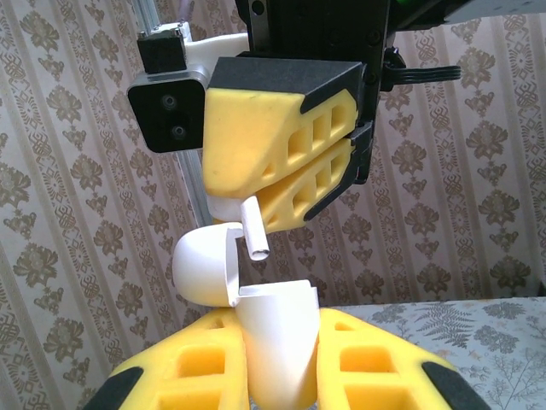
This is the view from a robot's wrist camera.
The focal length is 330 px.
Euclidean the small white earbud seen at (252, 233)–the white charging case seen at (277, 351): 36 mm
the small white earbud seen at (252, 233) camera depth: 97 mm
the white charging case seen at (277, 351) depth (from camera): 70 mm
the point at (463, 259) depth (from camera): 685 mm
